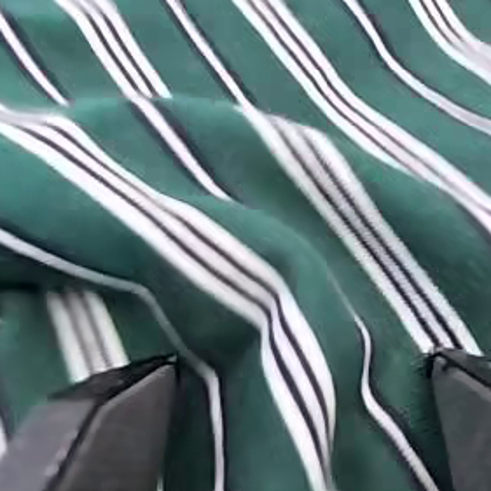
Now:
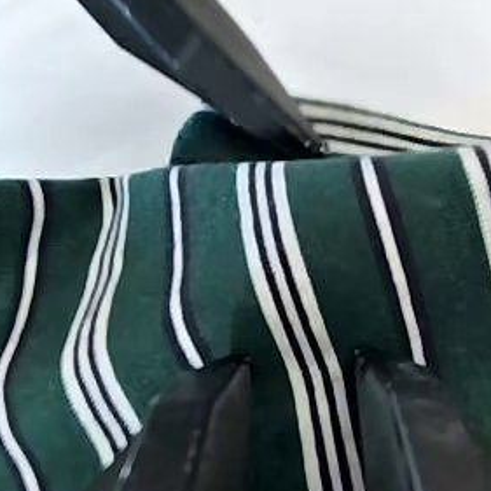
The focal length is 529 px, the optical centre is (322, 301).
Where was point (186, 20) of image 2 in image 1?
moved
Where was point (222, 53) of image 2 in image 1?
moved
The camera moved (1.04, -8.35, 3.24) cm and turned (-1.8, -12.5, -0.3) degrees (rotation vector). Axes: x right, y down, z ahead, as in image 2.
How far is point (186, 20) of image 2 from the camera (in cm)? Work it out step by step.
Same point in image 1: it moved, so can't triangulate
Depth by eye ≈ 9.3 cm
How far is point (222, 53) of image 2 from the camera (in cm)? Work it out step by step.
Same point in image 1: it moved, so can't triangulate
Depth by eye ≈ 9.4 cm
